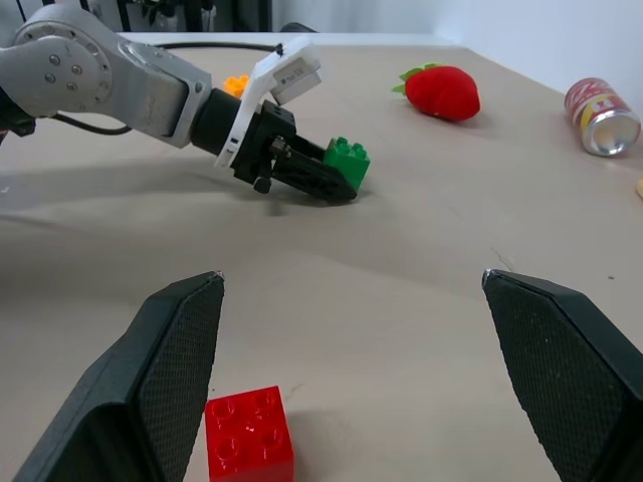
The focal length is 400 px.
Width of the green cube at pixel column 352, row 161 greater than 8 cm?
no
Quick one: depth of the green cube at pixel column 352, row 161? Measure in centimeters.
about 32.1 cm
Say how far the red cube at pixel column 246, row 427 is from the green cube at pixel column 352, row 161. Measure in centimeters.
about 22.5 cm
